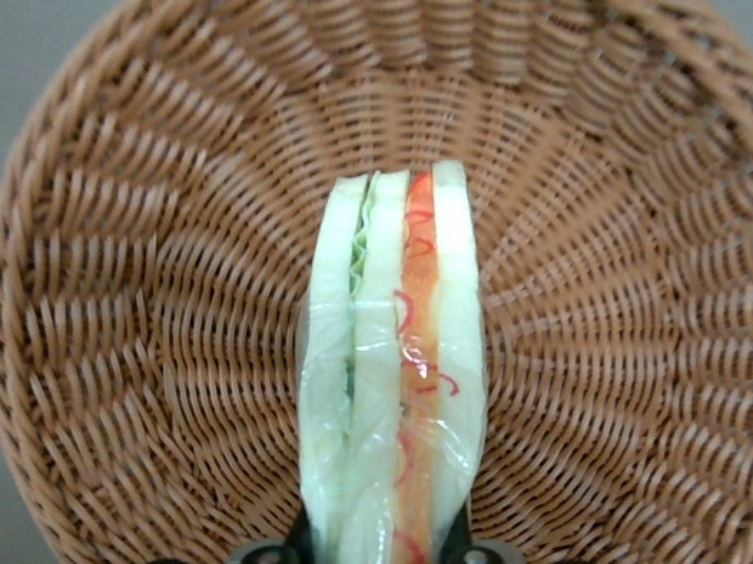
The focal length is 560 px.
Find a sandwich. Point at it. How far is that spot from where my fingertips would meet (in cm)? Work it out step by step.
Where the fingertips would meet: at (389, 514), depth ≈ 16.3 cm
Sandwich: at (394, 402), depth ≈ 14.1 cm
Ahead = object depth - fingertip depth = 14.1 - 16.3 = -2.2 cm
Right of the fingertips ≈ 0.3 cm
Down from the fingertips ≈ -3.6 cm
Total distance = √(ahead² + right² + down²) = √((-2.2)² + 0.3² + (-3.6)²) = 4.2 cm
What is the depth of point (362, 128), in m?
0.212
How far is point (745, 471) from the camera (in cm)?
19.4
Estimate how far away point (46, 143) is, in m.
0.177
